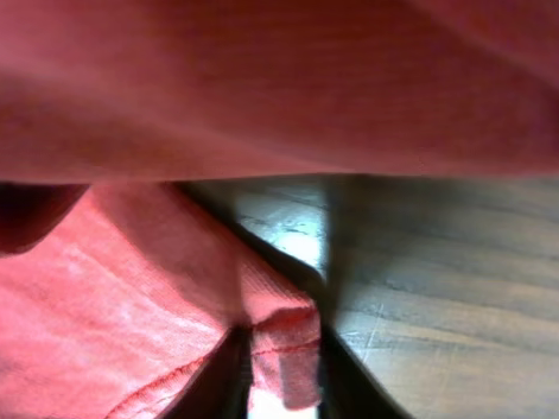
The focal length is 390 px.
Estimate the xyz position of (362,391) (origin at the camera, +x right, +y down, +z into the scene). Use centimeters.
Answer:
(1.3, 2.9, 6.1)

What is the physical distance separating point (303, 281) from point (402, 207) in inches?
1.08

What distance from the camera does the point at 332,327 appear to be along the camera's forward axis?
0.094m

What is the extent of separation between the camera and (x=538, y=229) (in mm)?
77

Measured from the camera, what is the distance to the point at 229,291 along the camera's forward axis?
8.3 centimetres

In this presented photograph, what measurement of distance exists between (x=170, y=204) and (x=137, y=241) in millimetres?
12

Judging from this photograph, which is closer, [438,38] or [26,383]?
[438,38]

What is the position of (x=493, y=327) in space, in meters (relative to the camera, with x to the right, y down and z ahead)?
(0.052, 0.029, 0.093)

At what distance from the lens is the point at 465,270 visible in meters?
0.083

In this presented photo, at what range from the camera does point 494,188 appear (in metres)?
0.072

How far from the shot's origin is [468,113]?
2.37 inches

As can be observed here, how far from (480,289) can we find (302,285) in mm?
40

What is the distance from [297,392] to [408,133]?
0.070m

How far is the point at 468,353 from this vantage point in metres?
0.098

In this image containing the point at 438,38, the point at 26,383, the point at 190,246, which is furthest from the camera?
the point at 26,383

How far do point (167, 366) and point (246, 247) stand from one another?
0.136 ft

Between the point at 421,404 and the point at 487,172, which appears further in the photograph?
the point at 421,404

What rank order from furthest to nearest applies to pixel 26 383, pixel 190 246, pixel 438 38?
pixel 26 383 → pixel 190 246 → pixel 438 38

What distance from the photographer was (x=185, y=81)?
0.184 ft

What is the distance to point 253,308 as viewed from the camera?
8.5 cm

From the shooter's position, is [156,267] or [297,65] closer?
[297,65]

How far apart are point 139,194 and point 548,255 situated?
0.085 metres

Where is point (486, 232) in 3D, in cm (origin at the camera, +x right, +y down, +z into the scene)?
(4.2, 0.5, 7.7)
